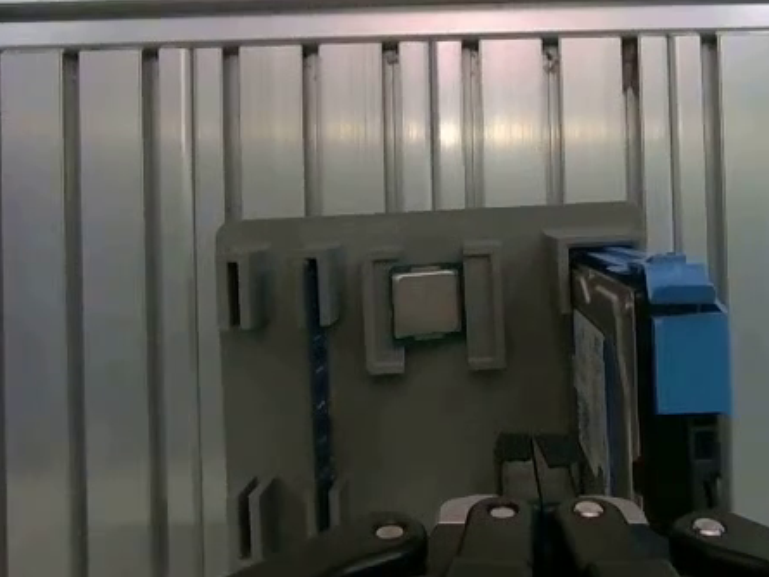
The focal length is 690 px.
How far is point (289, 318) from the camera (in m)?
0.33
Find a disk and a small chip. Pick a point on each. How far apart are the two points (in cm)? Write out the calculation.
Disk: at (619, 365), depth ≈ 20.1 cm
Small chip: at (427, 303), depth ≈ 32.1 cm
Difference in the image plane ≈ 6.7 cm
Depth difference = 32.1 - 20.1 = 12.0 cm
Total distance = √(difference in the image plane² + depth difference²) = √(6.7² + 12.0²) = 13.7 cm
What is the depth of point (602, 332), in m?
0.23
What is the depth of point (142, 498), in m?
0.34
